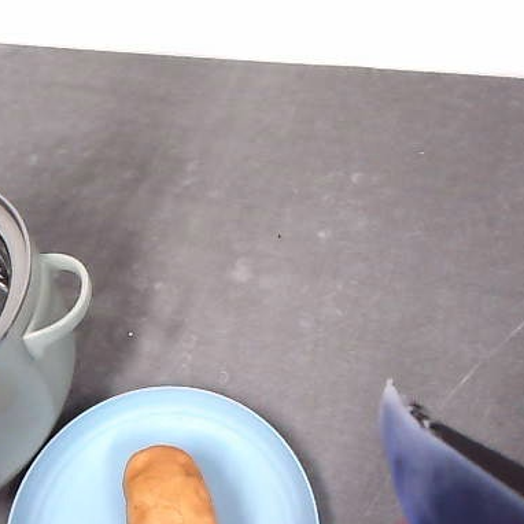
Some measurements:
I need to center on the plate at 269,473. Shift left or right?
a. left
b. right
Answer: b
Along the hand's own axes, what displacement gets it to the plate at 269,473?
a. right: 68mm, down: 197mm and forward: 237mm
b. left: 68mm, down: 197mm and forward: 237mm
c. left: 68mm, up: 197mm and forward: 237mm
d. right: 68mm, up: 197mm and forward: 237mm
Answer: a
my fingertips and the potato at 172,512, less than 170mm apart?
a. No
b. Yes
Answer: a
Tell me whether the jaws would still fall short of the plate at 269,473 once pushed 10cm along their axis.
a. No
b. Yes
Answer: b
